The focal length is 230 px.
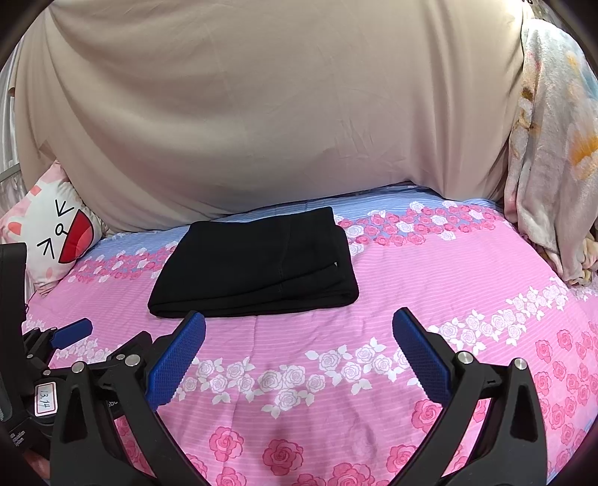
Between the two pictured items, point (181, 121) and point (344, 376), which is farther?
point (181, 121)

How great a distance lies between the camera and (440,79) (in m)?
0.311

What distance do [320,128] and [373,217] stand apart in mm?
209

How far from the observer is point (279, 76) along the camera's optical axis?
1.029ft

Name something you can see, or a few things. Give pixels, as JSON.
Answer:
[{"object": "patterned blanket", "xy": [553, 150]}]

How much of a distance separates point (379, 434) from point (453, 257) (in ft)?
1.008

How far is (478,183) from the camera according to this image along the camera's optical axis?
17.13 inches

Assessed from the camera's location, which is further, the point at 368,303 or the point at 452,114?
the point at 452,114

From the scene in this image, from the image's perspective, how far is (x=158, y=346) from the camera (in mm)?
76

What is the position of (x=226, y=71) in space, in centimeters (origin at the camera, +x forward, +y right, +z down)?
(29.9, -12.0, -29.0)

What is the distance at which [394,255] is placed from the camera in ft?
1.205

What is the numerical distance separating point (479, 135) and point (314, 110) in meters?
0.379

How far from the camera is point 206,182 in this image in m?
0.457

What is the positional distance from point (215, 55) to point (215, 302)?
0.396 m

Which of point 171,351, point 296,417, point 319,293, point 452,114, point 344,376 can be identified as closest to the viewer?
point 171,351

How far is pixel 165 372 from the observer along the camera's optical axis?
0.068 metres

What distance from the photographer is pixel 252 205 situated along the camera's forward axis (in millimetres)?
533

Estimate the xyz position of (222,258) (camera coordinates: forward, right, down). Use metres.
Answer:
(0.347, -0.118, 0.022)
